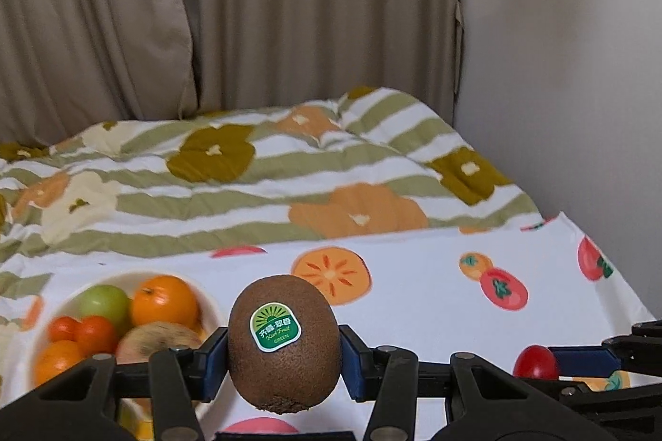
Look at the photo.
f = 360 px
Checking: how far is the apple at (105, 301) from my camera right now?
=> 292mm.
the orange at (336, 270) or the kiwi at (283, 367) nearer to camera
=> The kiwi.
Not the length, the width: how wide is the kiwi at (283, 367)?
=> 43mm.
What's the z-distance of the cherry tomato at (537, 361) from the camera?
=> 153mm.
